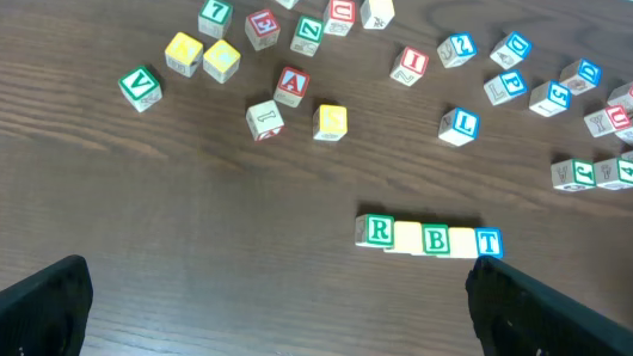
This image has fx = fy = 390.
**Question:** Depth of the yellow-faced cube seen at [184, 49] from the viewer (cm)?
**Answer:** Around 40.9 cm.

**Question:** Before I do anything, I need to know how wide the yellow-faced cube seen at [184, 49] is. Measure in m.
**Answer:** About 0.035 m across.

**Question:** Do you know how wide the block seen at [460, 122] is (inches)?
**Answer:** Looks like 1.6 in.

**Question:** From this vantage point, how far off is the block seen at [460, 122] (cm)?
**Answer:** Estimated at 44.0 cm.

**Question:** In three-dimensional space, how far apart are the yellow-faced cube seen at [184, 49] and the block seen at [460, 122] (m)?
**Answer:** ~0.317 m

